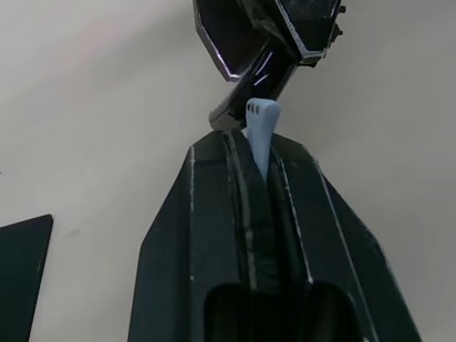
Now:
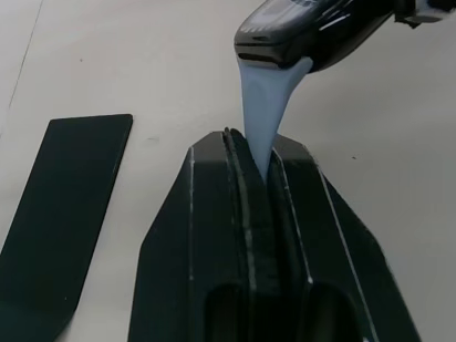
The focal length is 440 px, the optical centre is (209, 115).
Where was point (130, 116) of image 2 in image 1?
[50, 216]
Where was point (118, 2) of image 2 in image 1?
[32, 114]
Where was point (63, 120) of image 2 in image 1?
out of view
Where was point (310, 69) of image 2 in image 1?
moved
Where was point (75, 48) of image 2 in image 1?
out of view
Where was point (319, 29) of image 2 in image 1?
moved
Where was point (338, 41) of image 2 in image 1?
moved
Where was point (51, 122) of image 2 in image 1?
out of view
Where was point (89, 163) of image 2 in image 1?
[14, 268]
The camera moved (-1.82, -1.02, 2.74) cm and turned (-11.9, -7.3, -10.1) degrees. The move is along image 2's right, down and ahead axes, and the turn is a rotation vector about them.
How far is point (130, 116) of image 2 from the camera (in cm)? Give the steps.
In image 1: (50, 216)
Lens distortion: small
With the camera's turn undone = (50, 216) rotated by (11.9, 7.3, 10.1) degrees = (107, 98)
Shift in x = 107 - 130 = -23 px
Pixels from centre = 107 - 209 = -102 px
Depth = (focal length × move right - pixels from centre × move ahead) / shift = (440 × (-1.82) - (-102) × 2.74) / (-23) = (-800.8 - (-279.48)) / (-23) = -521.32 / (-23) = 22.7 cm
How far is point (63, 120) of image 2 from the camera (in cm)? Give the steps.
In image 1: out of view, so can't triangulate
Estimated depth ≈ 24.0 cm
